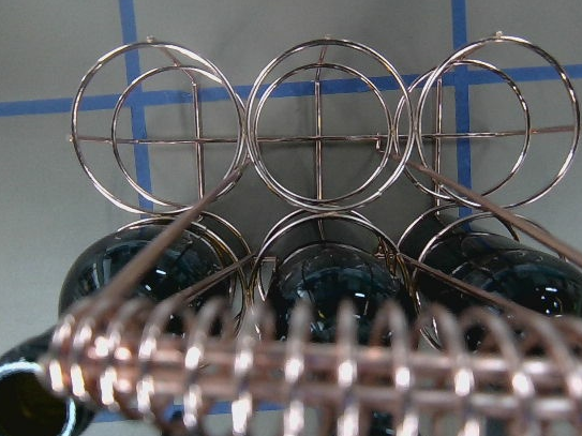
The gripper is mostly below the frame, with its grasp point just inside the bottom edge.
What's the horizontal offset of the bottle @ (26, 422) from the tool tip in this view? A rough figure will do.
Left by 8 cm.

